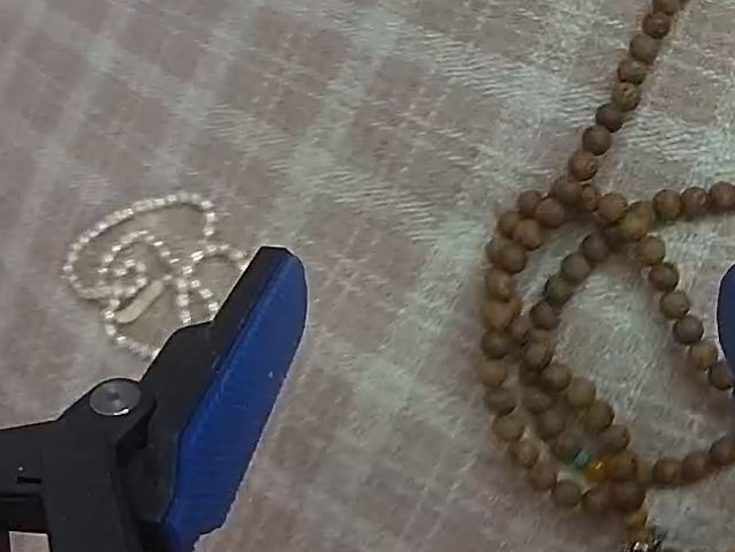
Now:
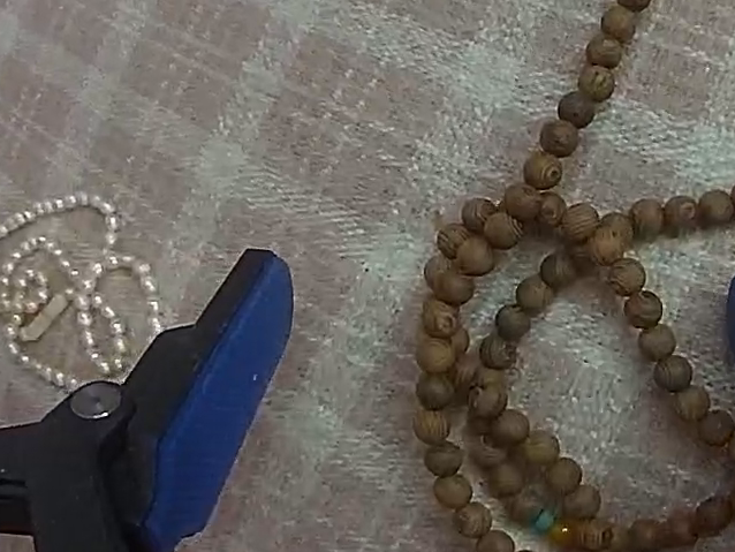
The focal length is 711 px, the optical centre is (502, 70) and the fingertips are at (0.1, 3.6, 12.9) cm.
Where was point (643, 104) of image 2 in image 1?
[663, 113]
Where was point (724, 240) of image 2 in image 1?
[730, 223]
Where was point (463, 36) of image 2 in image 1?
[517, 59]
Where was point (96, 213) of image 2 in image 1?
[194, 209]
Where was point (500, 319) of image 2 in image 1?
[547, 289]
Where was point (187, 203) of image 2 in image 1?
[279, 199]
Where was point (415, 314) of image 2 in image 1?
[477, 285]
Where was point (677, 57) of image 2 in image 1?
[692, 74]
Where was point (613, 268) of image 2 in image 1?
[639, 244]
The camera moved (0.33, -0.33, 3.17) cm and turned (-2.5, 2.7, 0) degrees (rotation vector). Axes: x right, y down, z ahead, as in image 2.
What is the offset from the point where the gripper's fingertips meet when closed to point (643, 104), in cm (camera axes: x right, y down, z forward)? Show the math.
Same point in image 1: (663, 113)
Lens distortion: small
With the camera's turn undone = (663, 113) rotated by (2.5, -2.7, 0) degrees = (628, 82)
Shift in y = 82 - 104 = -22 px
Pixels from centre = 82 - 70 = 12 px
Depth = (focal length × move down - pixels from centre × move ahead) / shift = (711 × (-0.33) - 12 × 3.17) / (-22) = (-234.63 - 38.04) / (-22) = -272.67 / (-22) = 12.4 cm
Right of the camera = (x - centre x) × depth / focal length = (643 - 502) × 12.4 / 711 = 2.5 cm
Down from the camera = (y - centre y) × depth / focal length = (104 - 70) × 12.4 / 711 = 0.6 cm
From the fingertips = (right, down, depth) - fingertips = (2.5, 0.6, 12.4) - (0.1, 3.6, 12.9) = (2.4, -3.0, -0.5) cm
Between the fingers? no
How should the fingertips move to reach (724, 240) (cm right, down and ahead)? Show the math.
Same point in image 1: (730, 223)
Lens distortion: large, but it mostly cancels out here
With the camera's turn undone = (730, 223) rotated by (2.5, -2.7, 0) degrees = (692, 189)
Shift in y = 189 - 240 = -51 px
Pixels from centre = 189 - 70 = 119 px
Depth = (focal length × move down - pixels from centre × move ahead) / shift = (711 × (-0.33) - 119 × 3.17) / (-51) = (-234.63 - 377.23) / (-51) = -611.86 / (-51) = 12.0 cm
Right of the camera ≈ 4.0 cm
Down from the camera ≈ 3.0 cm
From the fingertips = (right, down, depth) - fingertips = (4.0, 3.0, 12.0) - (0.1, 3.6, 12.9) = (3.9, -0.6, -0.9) cm
Between the fingers? maybe
